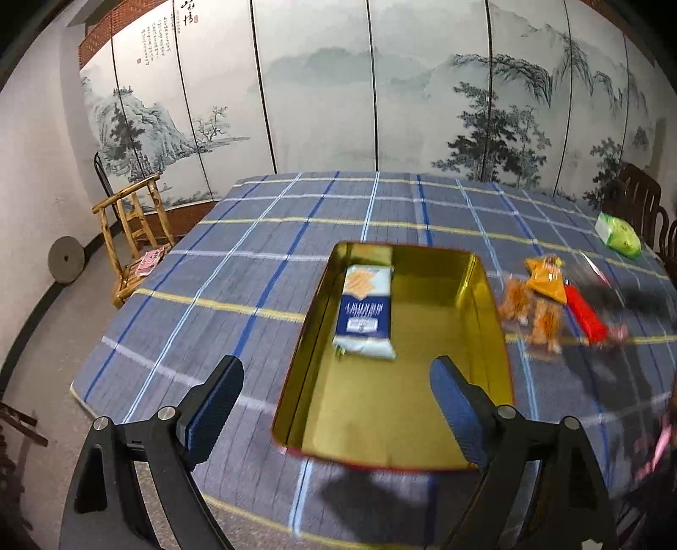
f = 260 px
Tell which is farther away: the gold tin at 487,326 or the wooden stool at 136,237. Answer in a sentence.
The farther one is the wooden stool.
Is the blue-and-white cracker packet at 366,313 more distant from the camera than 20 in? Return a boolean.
False
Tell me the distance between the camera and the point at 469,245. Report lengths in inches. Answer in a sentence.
That's 14.5 in.
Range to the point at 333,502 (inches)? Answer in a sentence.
It's about 5.9 in away.
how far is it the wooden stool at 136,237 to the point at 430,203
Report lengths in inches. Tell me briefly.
Roughly 50.5 in.
